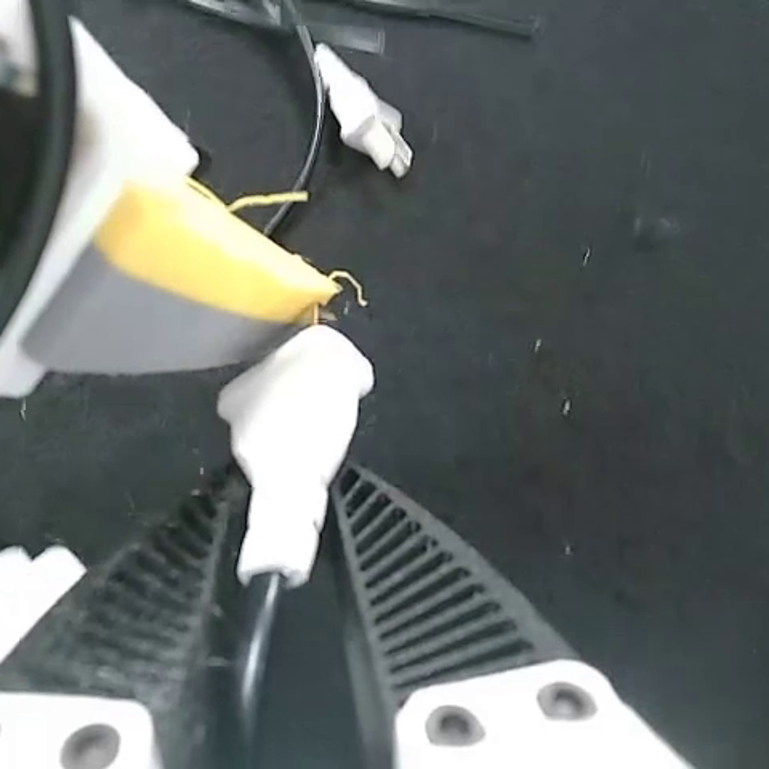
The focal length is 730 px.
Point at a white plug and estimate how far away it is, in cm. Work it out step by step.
Position in the image: (290, 409)
Endpoints: (237, 568), (317, 326)
Apparent span = √((317 - 237)² + (568 - 326)²) = 255 px
True span ≈ 4.1 cm
Depth = focal length × true span / apparent span = 730 × 4.1 / 255 = 11.7 cm
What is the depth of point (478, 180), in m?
0.261
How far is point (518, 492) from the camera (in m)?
0.210
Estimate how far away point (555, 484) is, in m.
0.214
